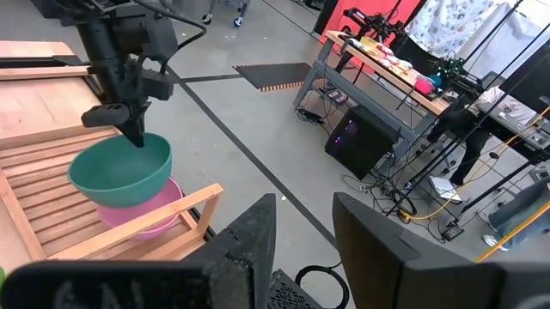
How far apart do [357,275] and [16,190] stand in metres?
0.658

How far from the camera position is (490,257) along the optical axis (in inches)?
92.87

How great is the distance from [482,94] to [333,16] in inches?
141.35

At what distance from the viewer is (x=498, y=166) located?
9.571 feet

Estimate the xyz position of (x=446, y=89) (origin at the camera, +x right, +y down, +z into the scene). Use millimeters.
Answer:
(1519, -601, 2443)

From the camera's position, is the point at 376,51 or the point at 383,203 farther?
the point at 376,51

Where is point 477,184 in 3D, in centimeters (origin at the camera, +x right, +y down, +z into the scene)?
(217.6, 29.9, 295.9)

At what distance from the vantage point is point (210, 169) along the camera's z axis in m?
1.911

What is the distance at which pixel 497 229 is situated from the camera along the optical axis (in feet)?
8.497

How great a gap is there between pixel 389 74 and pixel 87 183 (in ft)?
7.768

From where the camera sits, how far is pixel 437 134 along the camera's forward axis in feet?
7.829

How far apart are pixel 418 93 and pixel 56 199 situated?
7.743ft

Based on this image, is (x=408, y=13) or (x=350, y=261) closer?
(x=350, y=261)

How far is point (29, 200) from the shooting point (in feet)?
1.635

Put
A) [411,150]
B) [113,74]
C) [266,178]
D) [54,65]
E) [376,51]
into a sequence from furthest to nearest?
1. [411,150]
2. [376,51]
3. [266,178]
4. [54,65]
5. [113,74]

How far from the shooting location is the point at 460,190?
2862mm

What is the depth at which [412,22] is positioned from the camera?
12.509 ft
